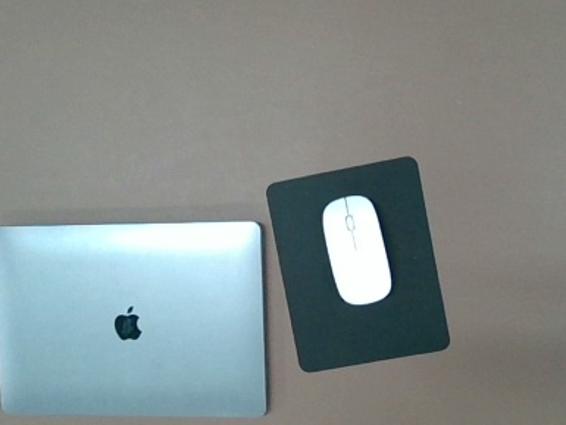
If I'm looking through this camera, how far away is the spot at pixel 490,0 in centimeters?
around 58.2 centimeters
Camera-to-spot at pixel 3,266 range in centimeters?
around 67.4 centimeters
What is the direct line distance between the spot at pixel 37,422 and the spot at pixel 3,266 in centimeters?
around 18.2 centimeters
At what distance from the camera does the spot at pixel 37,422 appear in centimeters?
around 67.2 centimeters
